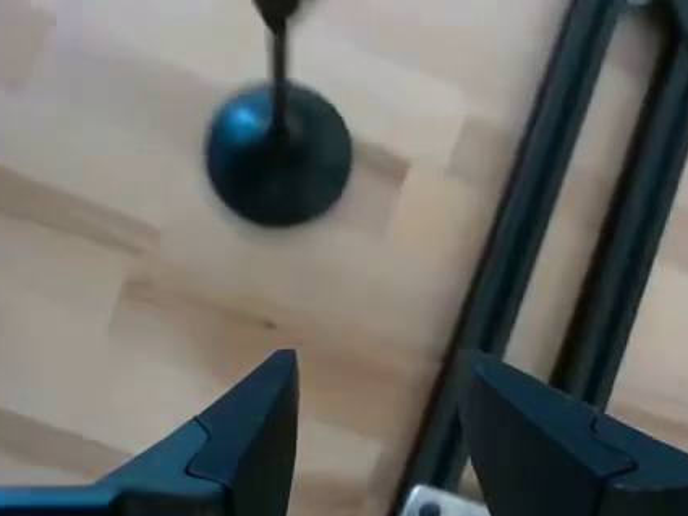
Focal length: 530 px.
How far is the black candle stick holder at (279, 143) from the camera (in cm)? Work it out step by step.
Physical span ~ 5.8 cm
Edge pixels: (205, 141), (321, 95)
Span in the image = sqrt((321 - 205)**2 + (141 - 95)**2) = 125 px
Distance = focal length * physical span / span in the image = 530 * 5.8 / 125 = 24.6 cm
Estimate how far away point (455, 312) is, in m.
0.254
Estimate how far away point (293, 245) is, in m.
0.249
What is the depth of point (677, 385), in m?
0.261
